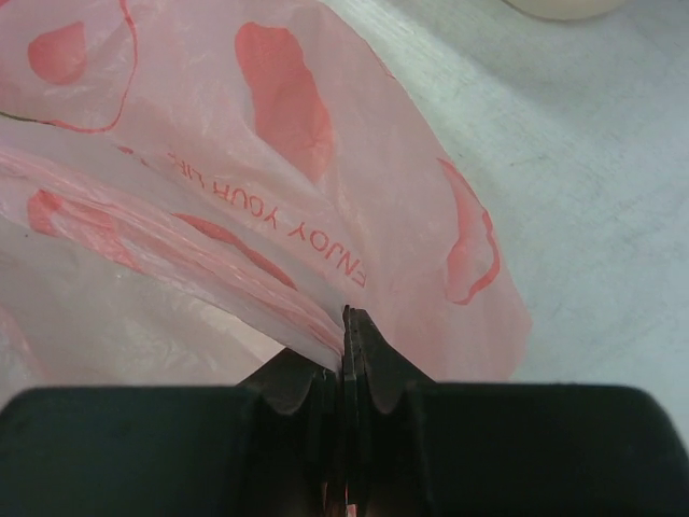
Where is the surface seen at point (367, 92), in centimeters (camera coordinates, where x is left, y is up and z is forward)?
(-1.5, 9.8, 25.2)

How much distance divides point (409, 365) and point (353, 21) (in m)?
0.247

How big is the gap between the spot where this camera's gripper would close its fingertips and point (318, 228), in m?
0.058

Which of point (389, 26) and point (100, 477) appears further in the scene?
point (389, 26)

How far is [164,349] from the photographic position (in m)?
0.288

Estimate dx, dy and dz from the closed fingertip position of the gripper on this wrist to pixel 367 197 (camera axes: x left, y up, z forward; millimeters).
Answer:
(-17, 51, 83)

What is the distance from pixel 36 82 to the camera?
9.41 inches

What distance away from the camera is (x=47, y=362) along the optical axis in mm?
298

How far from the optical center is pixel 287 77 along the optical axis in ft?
0.778

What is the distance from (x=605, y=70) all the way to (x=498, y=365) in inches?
7.74

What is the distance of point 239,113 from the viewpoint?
8.67 inches

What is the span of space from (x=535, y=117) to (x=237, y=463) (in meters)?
0.287

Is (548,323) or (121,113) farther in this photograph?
(548,323)

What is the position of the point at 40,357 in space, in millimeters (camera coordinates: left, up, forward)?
(216, -71, 299)

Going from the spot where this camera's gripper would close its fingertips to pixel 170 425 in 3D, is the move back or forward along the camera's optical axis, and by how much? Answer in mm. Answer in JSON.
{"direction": "back", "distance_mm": 118}

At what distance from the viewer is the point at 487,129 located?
0.886 feet

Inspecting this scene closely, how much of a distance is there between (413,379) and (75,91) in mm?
254

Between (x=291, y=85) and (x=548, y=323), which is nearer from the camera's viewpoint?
(x=291, y=85)

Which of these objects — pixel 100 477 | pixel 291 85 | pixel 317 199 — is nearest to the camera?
pixel 100 477

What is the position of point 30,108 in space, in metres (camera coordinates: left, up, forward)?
(0.178, 0.085, 0.240)

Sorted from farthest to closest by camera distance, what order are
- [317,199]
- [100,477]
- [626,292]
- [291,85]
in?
[626,292], [291,85], [317,199], [100,477]

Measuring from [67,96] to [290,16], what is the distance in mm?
134

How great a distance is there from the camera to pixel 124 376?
0.289m

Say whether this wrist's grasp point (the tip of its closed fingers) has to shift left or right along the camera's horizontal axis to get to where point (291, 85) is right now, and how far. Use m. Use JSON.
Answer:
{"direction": "left", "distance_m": 0.026}

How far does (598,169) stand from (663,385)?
15.3 centimetres

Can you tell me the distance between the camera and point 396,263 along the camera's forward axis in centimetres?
22.8

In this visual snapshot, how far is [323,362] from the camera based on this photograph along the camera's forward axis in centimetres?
9.6
